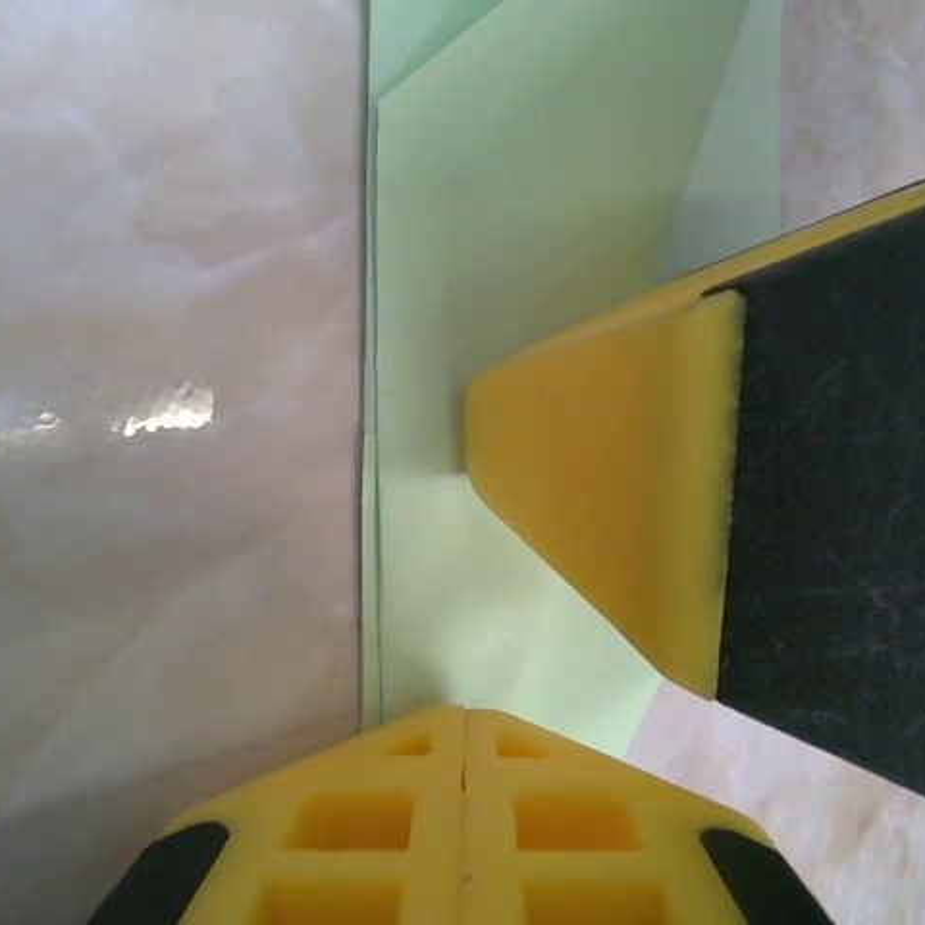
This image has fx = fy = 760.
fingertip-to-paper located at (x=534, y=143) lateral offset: Right 9 mm.
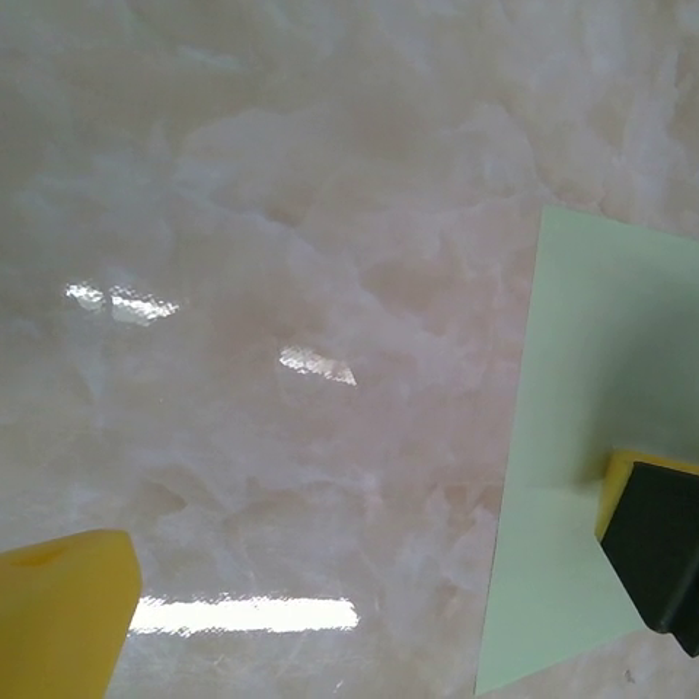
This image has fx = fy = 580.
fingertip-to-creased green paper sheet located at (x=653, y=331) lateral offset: Right 99 mm.
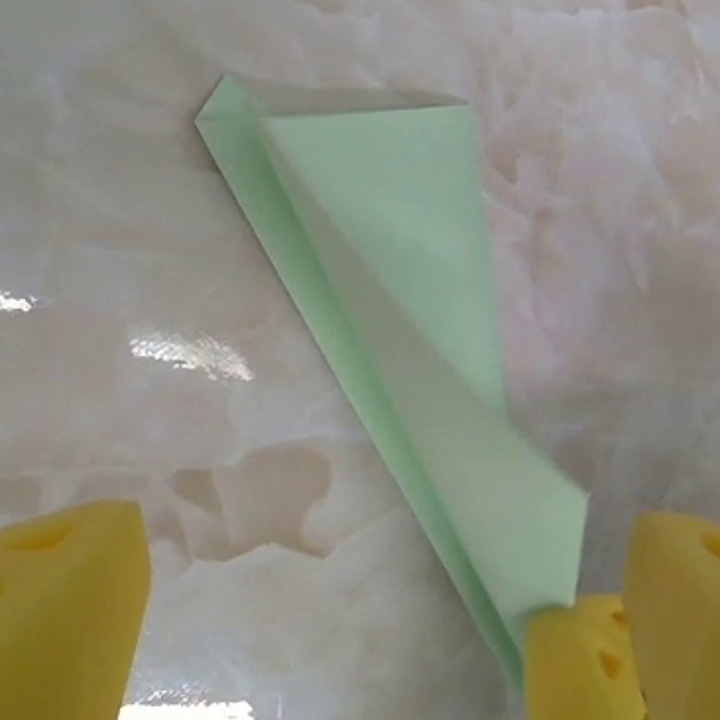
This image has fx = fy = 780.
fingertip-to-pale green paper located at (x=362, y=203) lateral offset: Left 6 mm.
